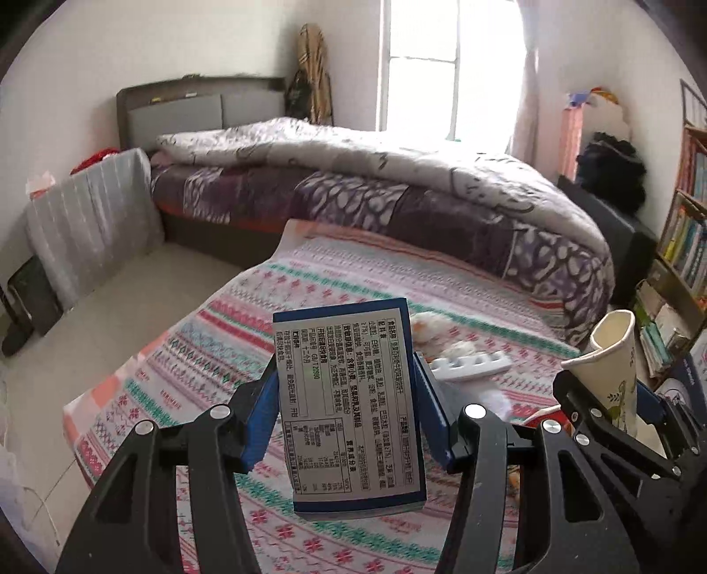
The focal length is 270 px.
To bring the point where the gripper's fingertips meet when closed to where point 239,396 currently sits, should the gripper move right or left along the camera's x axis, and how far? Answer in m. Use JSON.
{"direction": "left", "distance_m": 0.037}

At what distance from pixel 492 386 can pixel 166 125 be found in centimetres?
187.7

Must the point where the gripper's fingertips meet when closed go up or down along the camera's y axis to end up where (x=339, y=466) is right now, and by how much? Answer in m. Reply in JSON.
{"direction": "down", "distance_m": 0.030}

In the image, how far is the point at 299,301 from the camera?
1.349 feet

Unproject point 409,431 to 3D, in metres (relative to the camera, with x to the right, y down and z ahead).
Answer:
(0.023, 0.052, 0.091)

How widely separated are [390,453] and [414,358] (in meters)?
0.039

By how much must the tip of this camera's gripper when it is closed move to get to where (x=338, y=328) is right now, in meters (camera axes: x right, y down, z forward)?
(-0.004, -0.020, -0.022)

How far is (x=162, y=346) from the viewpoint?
31.9 centimetres

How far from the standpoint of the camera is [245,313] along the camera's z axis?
38.8cm

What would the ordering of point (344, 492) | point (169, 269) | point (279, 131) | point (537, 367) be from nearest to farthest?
1. point (344, 492)
2. point (537, 367)
3. point (169, 269)
4. point (279, 131)

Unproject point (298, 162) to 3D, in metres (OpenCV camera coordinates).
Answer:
(-0.149, -0.391, 0.747)

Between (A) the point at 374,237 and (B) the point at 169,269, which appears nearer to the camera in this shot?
(A) the point at 374,237

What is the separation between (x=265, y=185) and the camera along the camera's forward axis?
0.710 meters

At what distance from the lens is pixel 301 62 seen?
1.816 metres

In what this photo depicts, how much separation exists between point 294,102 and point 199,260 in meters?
1.855

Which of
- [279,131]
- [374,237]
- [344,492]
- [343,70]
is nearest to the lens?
[344,492]

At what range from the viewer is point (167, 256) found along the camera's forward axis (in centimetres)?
105.6

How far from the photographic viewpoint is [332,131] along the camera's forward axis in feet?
5.476

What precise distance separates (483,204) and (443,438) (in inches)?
23.81

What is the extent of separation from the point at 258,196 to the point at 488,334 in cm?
67.2

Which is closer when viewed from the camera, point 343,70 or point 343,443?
point 343,443

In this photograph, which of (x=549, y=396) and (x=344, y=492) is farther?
(x=549, y=396)

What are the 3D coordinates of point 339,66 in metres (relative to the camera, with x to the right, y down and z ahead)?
(-0.093, -2.296, 2.064)

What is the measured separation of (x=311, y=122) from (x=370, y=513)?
8.909 ft

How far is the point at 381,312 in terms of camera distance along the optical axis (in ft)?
0.360

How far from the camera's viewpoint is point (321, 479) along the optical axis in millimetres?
85

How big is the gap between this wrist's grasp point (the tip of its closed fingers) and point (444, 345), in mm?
258
